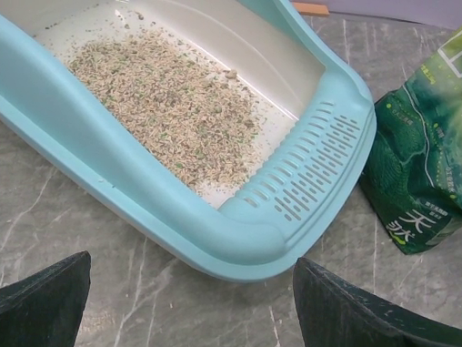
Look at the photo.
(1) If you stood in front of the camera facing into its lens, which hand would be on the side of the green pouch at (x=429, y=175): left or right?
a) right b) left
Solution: b
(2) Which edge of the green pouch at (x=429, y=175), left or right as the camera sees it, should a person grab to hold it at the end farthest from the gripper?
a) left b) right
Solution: b
